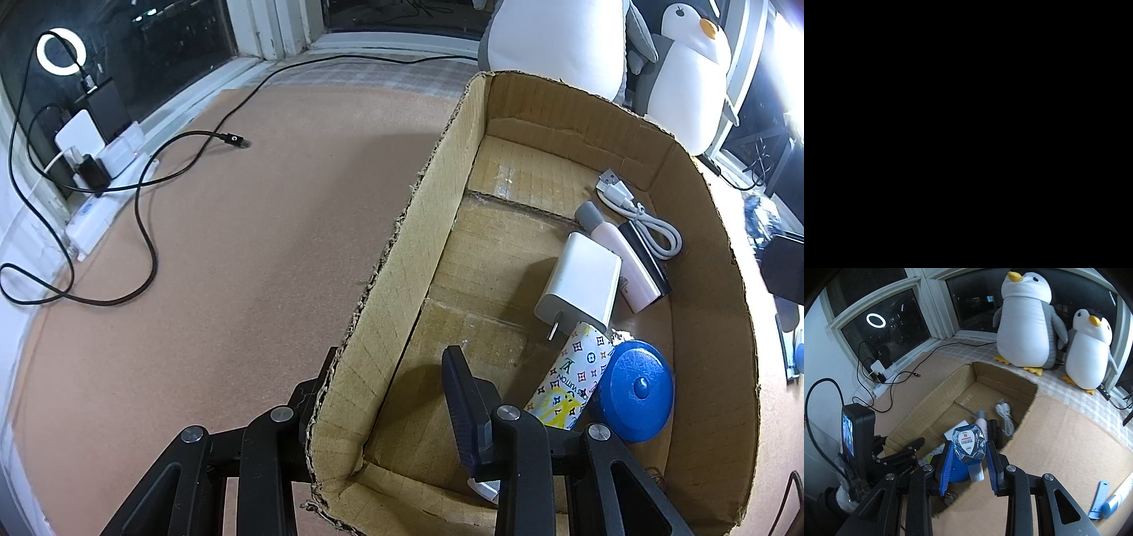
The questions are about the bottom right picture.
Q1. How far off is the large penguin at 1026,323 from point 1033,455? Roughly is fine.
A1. around 27 centimetres

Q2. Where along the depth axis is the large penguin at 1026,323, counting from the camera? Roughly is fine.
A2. around 21 centimetres

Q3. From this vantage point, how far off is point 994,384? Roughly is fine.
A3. around 28 centimetres

